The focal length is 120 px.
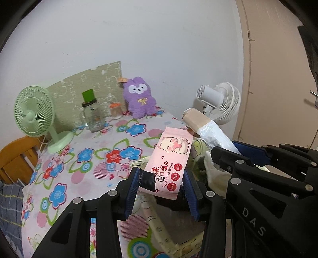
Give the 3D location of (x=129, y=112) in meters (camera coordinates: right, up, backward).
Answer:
(-0.165, 0.137, -0.624)

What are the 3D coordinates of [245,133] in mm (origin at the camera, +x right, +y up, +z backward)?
(885, 58, -1045)

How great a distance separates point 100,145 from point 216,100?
65.3cm

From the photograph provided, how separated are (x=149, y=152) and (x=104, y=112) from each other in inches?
16.36

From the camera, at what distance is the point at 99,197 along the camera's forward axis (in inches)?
9.54

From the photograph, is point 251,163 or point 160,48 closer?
point 251,163

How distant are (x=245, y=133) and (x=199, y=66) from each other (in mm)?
843

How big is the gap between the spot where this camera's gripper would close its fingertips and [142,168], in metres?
0.077

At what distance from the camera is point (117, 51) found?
0.470 metres

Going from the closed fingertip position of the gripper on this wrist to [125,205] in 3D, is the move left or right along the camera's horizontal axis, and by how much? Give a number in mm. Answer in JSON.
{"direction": "left", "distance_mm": 22}

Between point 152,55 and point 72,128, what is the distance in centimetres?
59.9

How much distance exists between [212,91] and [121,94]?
50.8 cm

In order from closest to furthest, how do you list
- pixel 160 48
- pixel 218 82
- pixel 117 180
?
pixel 117 180 < pixel 160 48 < pixel 218 82

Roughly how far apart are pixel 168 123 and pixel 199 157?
0.874 ft

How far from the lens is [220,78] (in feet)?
2.654

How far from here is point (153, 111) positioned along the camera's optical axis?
566mm

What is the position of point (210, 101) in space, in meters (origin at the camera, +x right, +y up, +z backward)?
(0.295, 0.221, -0.657)

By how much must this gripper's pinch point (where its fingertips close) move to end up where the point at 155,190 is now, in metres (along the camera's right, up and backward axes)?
(-0.005, -0.014, 0.022)

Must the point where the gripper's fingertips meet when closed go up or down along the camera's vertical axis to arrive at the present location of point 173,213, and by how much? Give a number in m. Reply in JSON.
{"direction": "down", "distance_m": 0.106}

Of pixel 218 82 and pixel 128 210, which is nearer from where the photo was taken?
pixel 128 210

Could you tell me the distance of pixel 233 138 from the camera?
1.232 m

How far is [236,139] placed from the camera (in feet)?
3.955

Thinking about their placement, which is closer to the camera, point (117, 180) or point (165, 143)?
point (165, 143)

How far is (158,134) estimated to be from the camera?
43.3 cm

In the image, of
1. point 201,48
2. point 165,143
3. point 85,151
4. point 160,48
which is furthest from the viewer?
point 201,48

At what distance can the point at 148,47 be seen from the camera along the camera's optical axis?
51.8 centimetres

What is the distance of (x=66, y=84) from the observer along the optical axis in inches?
17.17
